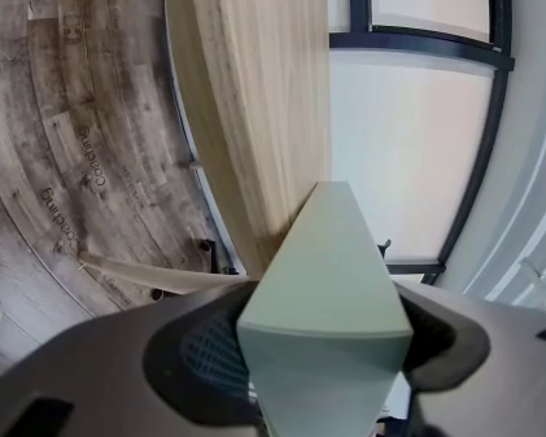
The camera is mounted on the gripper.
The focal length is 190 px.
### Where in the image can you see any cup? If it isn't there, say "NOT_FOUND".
NOT_FOUND

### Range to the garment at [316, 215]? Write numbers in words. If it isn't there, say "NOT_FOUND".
NOT_FOUND

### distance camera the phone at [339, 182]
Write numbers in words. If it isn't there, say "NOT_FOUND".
NOT_FOUND

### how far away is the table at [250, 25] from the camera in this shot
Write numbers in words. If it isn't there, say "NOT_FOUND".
seven centimetres

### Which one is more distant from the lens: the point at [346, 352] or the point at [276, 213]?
the point at [276, 213]

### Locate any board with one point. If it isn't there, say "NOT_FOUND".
[324, 284]

